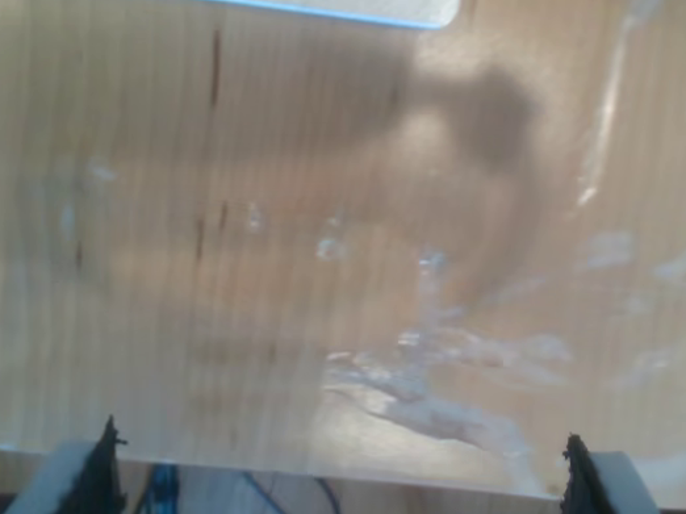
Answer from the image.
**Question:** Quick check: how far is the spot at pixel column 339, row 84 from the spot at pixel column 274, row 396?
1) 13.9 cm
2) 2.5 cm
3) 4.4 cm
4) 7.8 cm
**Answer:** 4) 7.8 cm

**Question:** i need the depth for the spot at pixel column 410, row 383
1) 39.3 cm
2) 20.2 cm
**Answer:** 2) 20.2 cm

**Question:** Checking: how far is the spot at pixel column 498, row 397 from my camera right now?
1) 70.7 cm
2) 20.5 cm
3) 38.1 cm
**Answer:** 2) 20.5 cm

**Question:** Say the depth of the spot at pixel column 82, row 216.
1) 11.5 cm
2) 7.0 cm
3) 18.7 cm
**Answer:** 3) 18.7 cm

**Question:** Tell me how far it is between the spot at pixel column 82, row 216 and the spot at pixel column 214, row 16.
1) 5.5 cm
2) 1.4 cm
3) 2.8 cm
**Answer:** 1) 5.5 cm

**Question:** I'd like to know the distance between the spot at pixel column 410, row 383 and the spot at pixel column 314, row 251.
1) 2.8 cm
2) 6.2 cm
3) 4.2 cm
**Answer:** 3) 4.2 cm

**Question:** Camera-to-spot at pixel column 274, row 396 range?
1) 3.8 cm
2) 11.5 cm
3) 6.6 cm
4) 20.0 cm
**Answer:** 4) 20.0 cm

